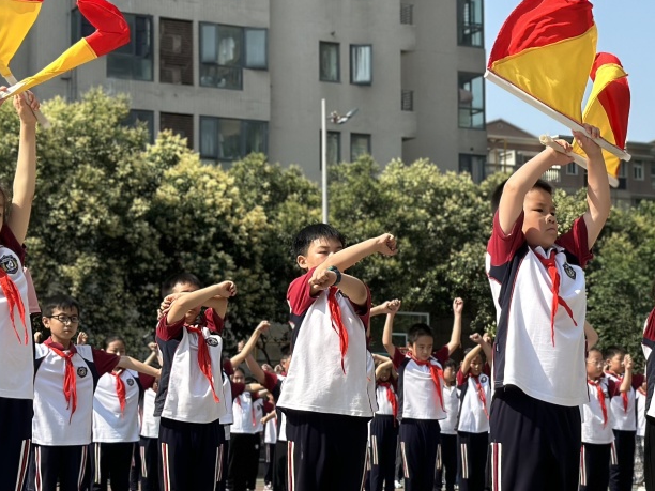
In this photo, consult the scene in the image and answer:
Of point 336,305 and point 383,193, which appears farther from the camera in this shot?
point 383,193

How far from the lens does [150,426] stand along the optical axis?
1738cm

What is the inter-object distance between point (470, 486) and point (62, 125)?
69.6 ft

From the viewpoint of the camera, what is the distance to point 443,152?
2238 inches

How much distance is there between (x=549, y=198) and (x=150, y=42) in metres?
43.8

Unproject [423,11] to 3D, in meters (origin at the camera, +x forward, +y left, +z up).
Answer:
(57.73, -3.53, 8.63)

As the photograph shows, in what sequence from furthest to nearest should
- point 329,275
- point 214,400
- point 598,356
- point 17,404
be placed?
point 598,356 > point 214,400 > point 329,275 > point 17,404

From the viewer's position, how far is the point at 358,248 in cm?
791

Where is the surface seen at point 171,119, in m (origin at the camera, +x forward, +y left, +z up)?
(50.52, 4.96, 4.03)

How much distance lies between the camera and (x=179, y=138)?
4097cm

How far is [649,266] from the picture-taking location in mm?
50434

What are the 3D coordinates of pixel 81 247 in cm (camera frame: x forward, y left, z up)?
(3704, 572, -5)

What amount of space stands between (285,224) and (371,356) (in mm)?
33258

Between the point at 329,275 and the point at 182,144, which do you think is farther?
the point at 182,144

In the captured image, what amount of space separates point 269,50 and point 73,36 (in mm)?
7018

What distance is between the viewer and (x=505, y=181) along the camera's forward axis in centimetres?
717

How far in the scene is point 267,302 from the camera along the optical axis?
39847 mm

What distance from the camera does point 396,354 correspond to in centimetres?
1752

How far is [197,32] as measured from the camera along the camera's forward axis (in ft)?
168

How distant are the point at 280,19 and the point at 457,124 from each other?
8384 millimetres

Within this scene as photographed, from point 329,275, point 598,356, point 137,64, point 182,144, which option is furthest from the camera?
point 137,64

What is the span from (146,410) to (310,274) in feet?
33.2

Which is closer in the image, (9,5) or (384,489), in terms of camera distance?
(9,5)
